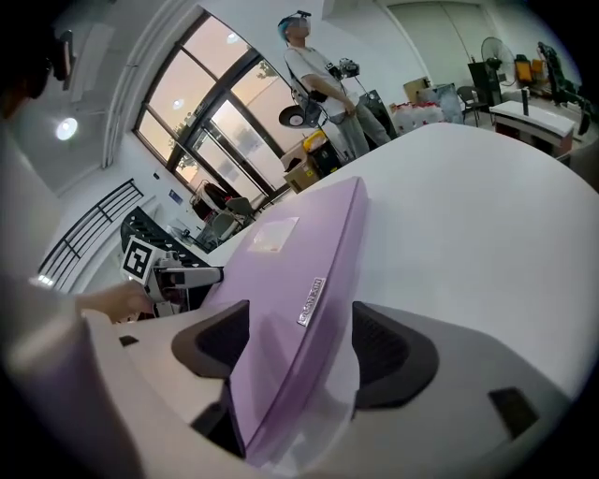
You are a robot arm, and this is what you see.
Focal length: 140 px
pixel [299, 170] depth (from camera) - 2.1 m.
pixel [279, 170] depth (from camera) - 3.0 m.
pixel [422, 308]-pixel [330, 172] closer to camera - Pixel [422, 308].
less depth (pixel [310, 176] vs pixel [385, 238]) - Pixel [385, 238].
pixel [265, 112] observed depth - 2.2 m.
